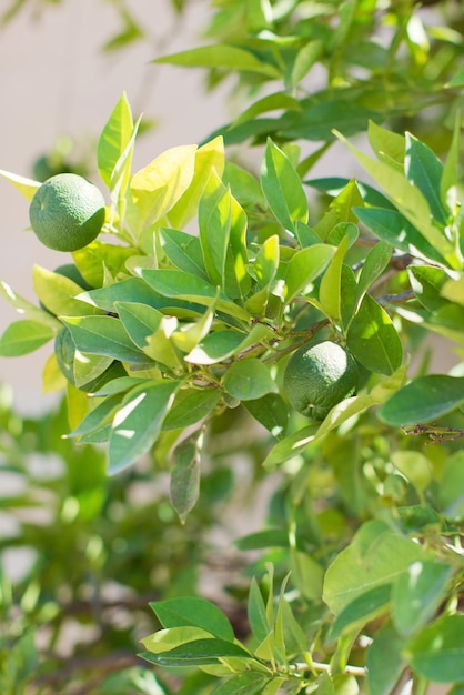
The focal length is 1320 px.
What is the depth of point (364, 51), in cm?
117.8
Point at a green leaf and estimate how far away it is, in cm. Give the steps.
Location: (407, 202)
Endpoints: (342, 137), (459, 263)
Span in the image = sqrt((459 - 342)**2 + (263 - 137)**2) = 172 px
True span ~ 9.2 cm
Depth = focal length * true span / span in the image = 1320 * 9.2 / 172 = 70.6 cm
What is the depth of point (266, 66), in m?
1.10
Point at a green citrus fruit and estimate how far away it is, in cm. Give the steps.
Location: (320, 379)
Endpoints: (293, 406), (345, 350)
Span in the image = sqrt((345 - 293)**2 + (406 - 350)**2) = 76 px
True span ~ 4.6 cm
Depth = focal length * true span / span in the image = 1320 * 4.6 / 76 = 79.9 cm
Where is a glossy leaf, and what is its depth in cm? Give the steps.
Location: (221, 59)
Endpoints: (153, 61), (279, 71)
Span in the image = sqrt((279 - 153)**2 + (71 - 61)**2) = 126 px
True span ~ 10.3 cm
Depth = focal length * true span / span in the image = 1320 * 10.3 / 126 = 107.9 cm
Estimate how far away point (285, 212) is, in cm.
83.3
